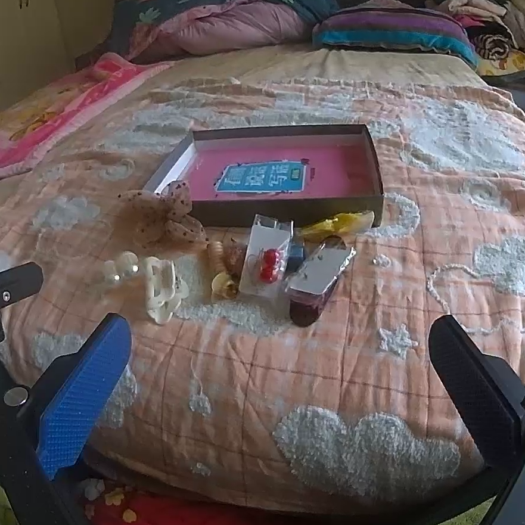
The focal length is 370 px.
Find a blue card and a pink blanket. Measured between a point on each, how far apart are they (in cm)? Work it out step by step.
Blue card: at (255, 177), depth ≈ 53.0 cm
Pink blanket: at (14, 142), depth ≈ 81.9 cm
Gap across the image ≈ 73.4 cm
Depth gap = 81.9 - 53.0 = 28.9 cm
Straight-line distance = sqrt(gap across the image^2 + depth gap^2) = sqrt(73.4^2 + 28.9^2) = 78.9 cm
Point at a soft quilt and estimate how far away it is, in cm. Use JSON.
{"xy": [235, 405], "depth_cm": 27.5}
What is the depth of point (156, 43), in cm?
140.2
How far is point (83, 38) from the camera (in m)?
2.463
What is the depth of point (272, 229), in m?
0.372
